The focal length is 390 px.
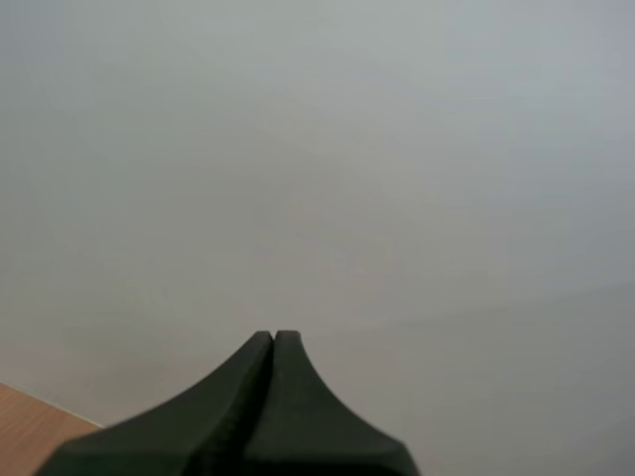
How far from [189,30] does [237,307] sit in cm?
27.8

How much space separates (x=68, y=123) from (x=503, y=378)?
0.517 metres

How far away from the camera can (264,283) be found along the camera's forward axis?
41.0 centimetres

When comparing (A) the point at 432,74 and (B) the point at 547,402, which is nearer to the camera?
(A) the point at 432,74

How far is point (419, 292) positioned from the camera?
380 mm

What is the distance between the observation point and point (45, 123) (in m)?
0.392

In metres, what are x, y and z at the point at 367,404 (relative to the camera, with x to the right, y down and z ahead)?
(0.055, 0.188, 0.444)

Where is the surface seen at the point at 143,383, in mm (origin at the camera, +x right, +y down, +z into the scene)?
(-235, 189, 508)

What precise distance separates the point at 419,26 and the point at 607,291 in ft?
0.937

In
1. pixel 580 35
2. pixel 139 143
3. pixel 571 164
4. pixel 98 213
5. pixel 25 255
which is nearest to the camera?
pixel 580 35

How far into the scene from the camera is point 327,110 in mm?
335

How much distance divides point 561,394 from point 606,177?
0.223 metres

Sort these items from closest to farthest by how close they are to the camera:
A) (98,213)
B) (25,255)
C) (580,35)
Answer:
(580,35) → (98,213) → (25,255)

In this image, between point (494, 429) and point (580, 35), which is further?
point (494, 429)

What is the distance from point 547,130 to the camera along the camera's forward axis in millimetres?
311

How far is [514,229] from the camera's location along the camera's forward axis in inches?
13.45

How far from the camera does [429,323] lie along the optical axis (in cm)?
39.1

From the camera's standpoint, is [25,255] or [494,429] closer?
[494,429]

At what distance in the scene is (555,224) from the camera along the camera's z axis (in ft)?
1.095

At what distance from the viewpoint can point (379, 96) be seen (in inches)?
12.75

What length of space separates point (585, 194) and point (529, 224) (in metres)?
0.049

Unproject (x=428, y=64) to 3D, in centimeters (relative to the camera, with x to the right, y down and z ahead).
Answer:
(8.8, -14.4, 30.9)

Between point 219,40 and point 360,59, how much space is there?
0.407 feet
